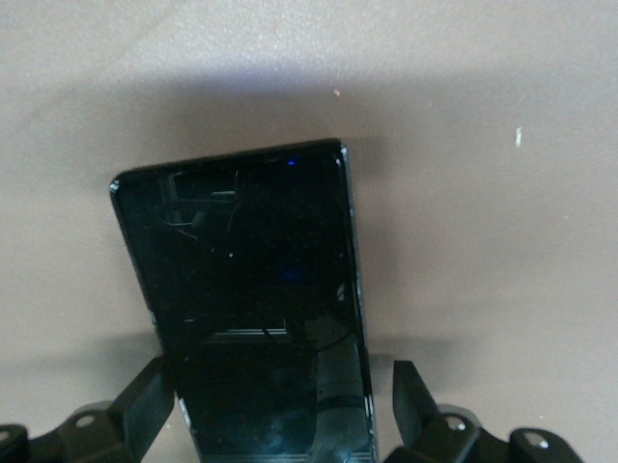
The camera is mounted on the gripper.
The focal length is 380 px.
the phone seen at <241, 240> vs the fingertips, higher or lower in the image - higher
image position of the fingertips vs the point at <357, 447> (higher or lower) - higher
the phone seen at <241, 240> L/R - left
